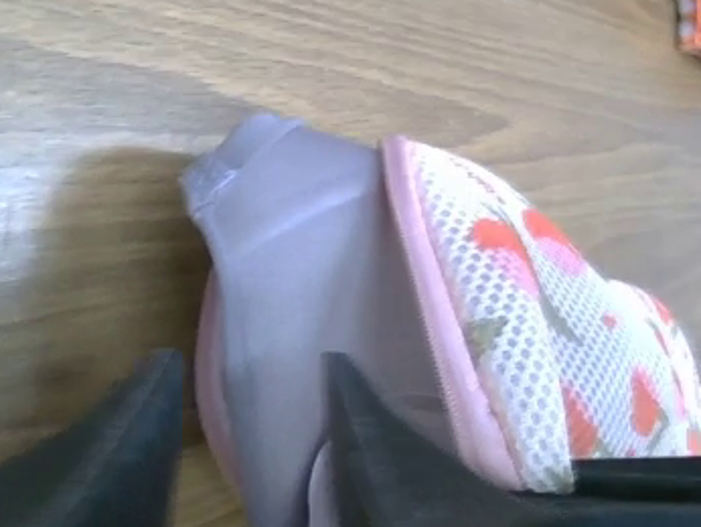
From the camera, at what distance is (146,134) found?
208 mm

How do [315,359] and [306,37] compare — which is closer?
[315,359]

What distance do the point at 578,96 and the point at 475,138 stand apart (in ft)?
0.314

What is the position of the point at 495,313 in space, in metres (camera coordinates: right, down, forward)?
(0.031, 0.011, 0.174)

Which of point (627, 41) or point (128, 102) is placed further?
point (627, 41)

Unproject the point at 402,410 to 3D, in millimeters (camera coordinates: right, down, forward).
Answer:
(11, 32, 173)

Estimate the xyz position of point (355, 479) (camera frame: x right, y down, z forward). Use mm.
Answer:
(0, 24, 90)

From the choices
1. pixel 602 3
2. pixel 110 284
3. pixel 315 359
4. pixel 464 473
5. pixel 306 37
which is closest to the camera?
pixel 464 473

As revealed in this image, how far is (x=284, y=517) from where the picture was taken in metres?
0.152

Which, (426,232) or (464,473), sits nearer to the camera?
(464,473)

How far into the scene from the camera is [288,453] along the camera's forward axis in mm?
160

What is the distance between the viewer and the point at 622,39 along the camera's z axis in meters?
0.436

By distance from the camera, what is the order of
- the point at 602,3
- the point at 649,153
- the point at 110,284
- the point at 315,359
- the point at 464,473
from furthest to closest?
the point at 649,153, the point at 602,3, the point at 110,284, the point at 315,359, the point at 464,473

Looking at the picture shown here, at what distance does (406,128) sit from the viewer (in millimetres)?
291

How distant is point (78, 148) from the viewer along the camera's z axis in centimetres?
19.3

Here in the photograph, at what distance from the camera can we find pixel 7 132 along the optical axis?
0.179 metres

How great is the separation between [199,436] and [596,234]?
25.4 centimetres

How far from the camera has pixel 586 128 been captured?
15.69 inches

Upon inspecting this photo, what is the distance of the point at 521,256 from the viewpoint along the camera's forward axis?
0.194 metres

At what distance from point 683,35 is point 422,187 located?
37.2 cm

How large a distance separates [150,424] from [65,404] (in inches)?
3.68

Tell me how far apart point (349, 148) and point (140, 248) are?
6.1 cm

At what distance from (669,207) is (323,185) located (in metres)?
0.347
